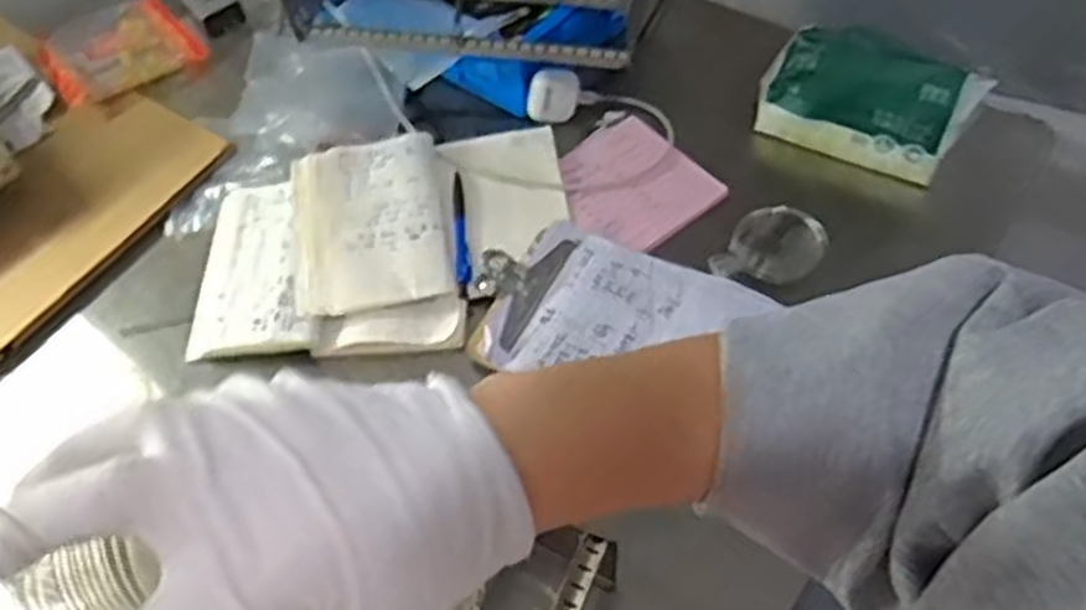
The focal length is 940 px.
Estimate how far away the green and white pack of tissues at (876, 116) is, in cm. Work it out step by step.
Endpoints: (769, 67), (961, 131)
Real size: about 17.8 cm
Size in the image = sqrt((961 - 769)^2 + (131 - 67)^2) = 202 px
Distance = focal length * real size / size in the image = 940 * 17.8 / 202 = 82.8 cm
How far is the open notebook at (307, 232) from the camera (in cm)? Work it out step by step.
Endpoints: (194, 309), (464, 309)
Real size: about 23.2 cm
Size in the image = 464 - 194 = 270 px
Distance = focal length * real size / size in the image = 940 * 23.2 / 270 = 80.8 cm
